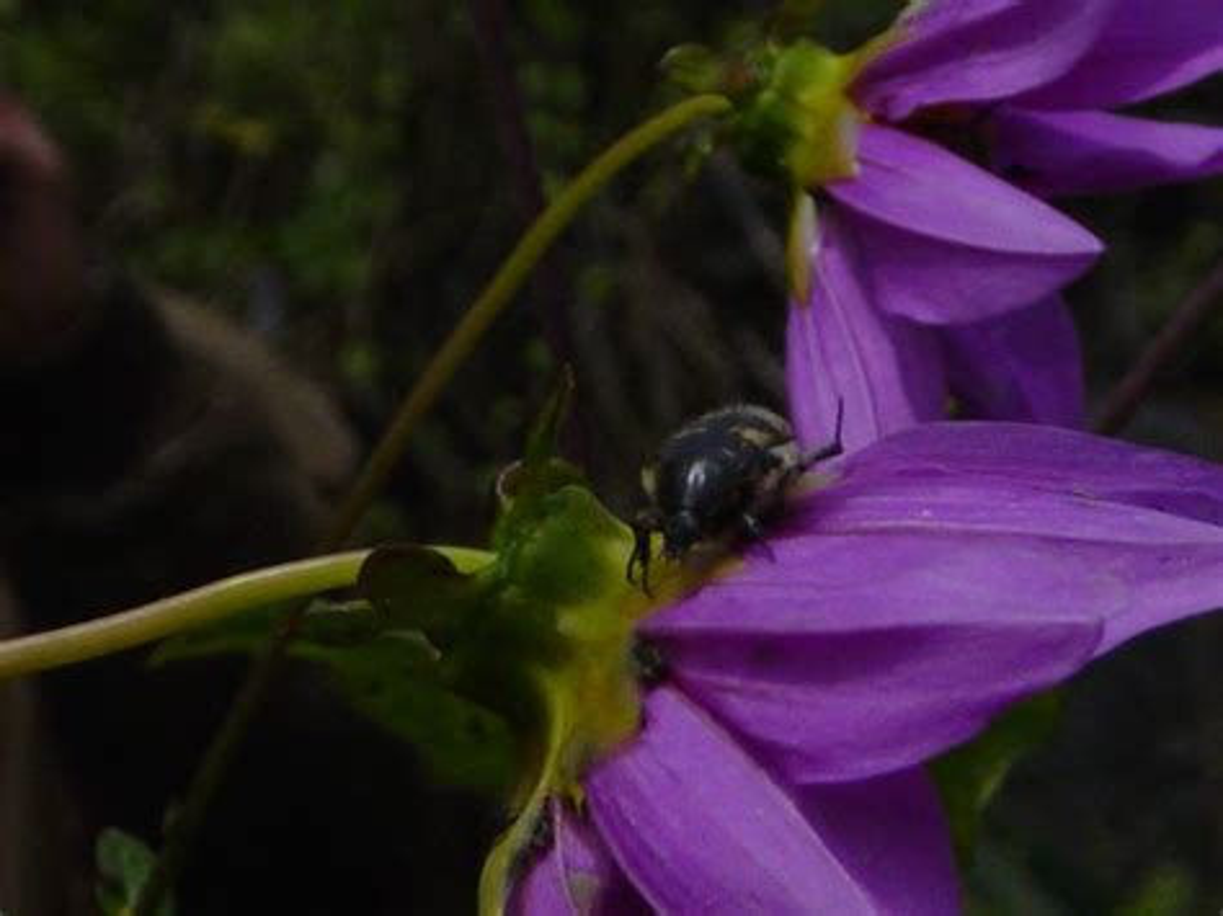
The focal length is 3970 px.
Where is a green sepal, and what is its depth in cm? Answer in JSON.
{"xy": [419, 592], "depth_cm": 36.9}
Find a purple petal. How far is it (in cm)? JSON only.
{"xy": [878, 646], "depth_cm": 33.9}
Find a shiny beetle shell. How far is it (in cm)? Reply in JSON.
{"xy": [718, 481], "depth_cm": 36.4}
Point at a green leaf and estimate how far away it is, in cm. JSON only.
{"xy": [989, 765], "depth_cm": 45.4}
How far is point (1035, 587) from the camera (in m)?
0.337
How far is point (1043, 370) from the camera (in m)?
0.405
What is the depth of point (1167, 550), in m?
0.340
